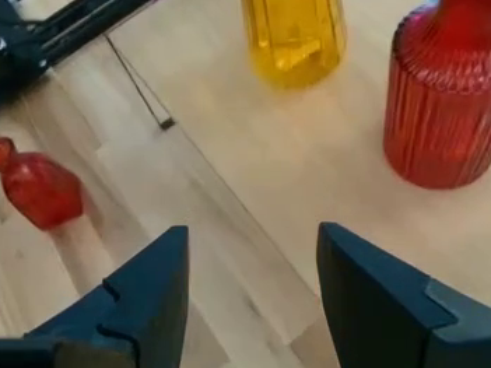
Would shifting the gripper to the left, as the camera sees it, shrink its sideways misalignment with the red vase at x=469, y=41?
No
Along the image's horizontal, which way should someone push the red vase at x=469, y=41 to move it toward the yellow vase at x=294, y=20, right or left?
Left
